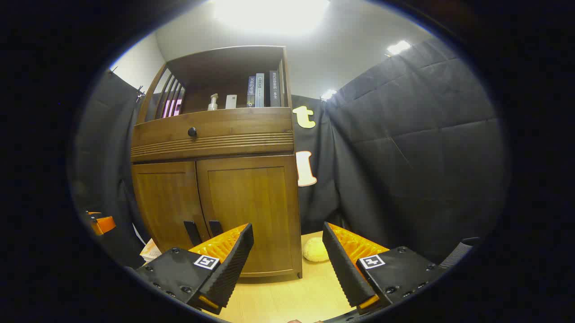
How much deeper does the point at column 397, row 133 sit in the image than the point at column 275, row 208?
Around 0.225 m deeper.
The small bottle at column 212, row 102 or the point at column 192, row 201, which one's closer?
The closer one is the point at column 192, row 201.
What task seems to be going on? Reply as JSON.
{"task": "unclear; an open gripper is facing a wooden cabinet"}
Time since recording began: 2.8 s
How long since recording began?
2.8 seconds
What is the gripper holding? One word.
Nothing
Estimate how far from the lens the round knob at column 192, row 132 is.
It's roughly 0.311 m from the lens.
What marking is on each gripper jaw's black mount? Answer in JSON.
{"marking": "black and white square tag"}
